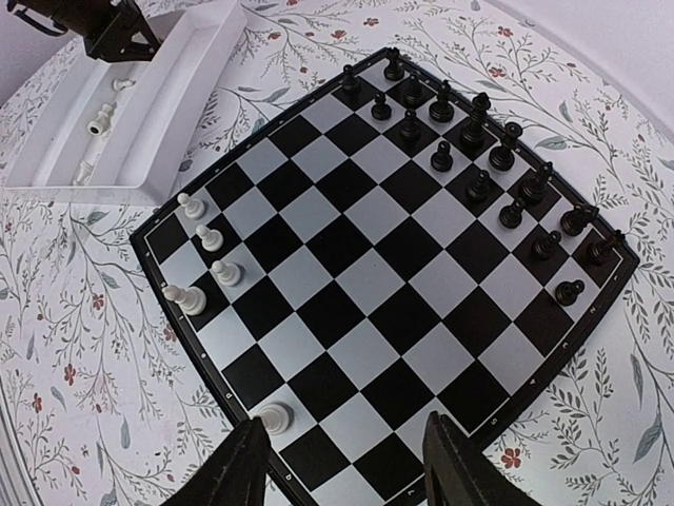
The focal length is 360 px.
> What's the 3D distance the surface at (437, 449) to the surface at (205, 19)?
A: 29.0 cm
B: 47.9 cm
B
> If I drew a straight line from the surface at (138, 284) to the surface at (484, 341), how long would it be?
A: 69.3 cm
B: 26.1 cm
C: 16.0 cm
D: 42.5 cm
B
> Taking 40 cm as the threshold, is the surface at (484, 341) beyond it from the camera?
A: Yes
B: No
B
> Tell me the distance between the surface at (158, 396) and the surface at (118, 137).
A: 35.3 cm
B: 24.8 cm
B
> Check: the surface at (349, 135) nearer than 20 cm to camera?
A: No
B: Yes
A
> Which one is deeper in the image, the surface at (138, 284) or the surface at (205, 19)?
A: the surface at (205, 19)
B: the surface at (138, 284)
A
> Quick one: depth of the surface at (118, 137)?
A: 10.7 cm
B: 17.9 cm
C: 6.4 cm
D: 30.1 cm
D
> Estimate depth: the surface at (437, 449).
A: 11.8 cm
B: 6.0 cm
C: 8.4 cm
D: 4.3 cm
C
